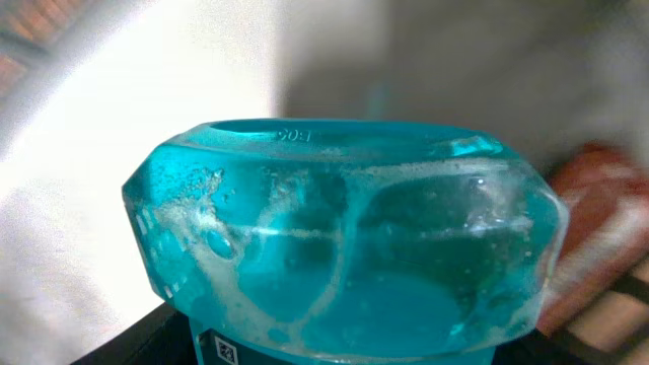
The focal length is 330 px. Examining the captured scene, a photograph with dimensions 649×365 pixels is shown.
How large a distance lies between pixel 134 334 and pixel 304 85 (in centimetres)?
11.3

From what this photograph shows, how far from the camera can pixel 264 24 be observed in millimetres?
141

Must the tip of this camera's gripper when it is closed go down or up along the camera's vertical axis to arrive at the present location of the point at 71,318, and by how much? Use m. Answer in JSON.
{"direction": "down", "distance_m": 0.031}

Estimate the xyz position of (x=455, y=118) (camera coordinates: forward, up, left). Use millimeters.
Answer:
(150, 30, -59)

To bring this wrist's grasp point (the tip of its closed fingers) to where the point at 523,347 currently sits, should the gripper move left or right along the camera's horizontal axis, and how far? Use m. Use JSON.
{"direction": "right", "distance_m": 0.036}

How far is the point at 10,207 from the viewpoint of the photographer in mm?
147

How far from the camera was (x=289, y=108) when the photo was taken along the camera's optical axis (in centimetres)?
14.6

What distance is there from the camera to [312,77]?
14.5 cm

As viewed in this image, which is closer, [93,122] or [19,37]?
[19,37]

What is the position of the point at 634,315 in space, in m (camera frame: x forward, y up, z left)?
(0.134, -0.054, -0.126)

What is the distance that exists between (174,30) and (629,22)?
193 mm

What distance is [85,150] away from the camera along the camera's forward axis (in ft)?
0.475

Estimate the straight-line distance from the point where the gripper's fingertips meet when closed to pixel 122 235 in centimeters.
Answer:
10.9

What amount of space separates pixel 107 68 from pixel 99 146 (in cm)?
3.4

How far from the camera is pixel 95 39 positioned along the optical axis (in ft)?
0.446

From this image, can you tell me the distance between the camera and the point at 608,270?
0.143 metres

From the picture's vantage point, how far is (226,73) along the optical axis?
0.469 ft

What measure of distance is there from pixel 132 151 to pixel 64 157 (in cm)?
3.0

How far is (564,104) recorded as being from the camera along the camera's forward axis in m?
0.151

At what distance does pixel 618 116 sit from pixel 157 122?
0.210m

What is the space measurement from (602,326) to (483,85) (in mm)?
115

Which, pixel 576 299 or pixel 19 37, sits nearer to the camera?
pixel 19 37

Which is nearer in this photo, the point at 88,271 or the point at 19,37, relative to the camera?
the point at 19,37

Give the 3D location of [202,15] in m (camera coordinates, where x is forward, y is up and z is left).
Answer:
(0.139, 0.071, 0.053)

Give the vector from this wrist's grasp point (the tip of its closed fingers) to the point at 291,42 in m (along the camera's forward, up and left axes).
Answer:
(0.047, 0.095, 0.014)
